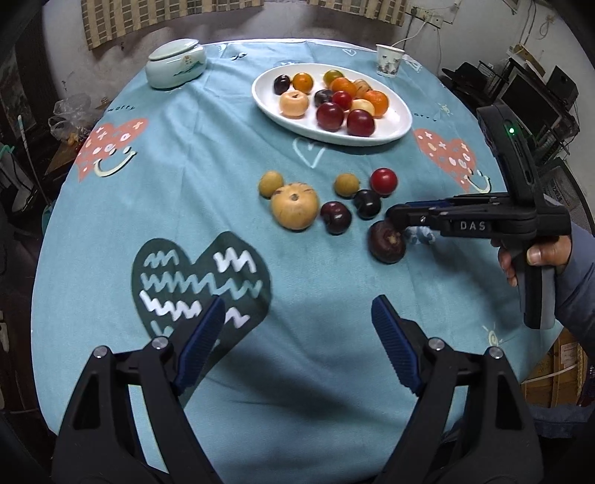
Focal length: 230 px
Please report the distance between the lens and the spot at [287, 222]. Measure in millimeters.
205 millimeters.
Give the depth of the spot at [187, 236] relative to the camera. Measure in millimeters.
200 millimeters.
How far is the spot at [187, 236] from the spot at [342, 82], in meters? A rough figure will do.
0.31 meters.
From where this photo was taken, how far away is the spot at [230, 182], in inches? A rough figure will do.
9 inches.
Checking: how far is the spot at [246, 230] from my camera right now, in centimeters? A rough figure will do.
21 centimeters.
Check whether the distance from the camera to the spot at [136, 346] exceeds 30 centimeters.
No.
